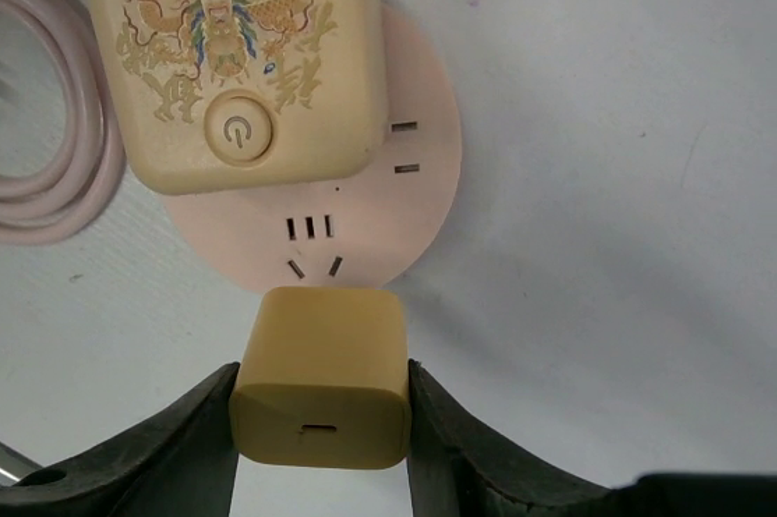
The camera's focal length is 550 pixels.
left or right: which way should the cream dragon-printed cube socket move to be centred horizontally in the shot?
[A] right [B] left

[A]

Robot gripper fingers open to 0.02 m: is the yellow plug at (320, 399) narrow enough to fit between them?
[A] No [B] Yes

[A]

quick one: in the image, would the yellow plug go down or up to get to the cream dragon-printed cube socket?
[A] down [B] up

[B]

